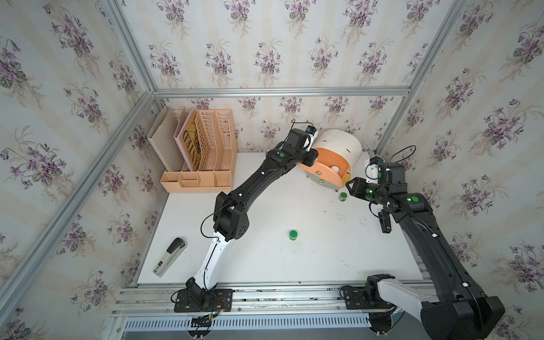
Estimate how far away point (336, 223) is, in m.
0.952
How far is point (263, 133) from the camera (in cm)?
117.9
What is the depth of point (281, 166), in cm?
64.2
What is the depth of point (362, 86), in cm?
98.2
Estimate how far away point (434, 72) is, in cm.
86.2
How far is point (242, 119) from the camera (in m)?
1.106
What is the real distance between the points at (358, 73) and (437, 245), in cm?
78.2
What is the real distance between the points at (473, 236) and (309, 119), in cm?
81.6
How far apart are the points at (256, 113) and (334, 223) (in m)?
0.672
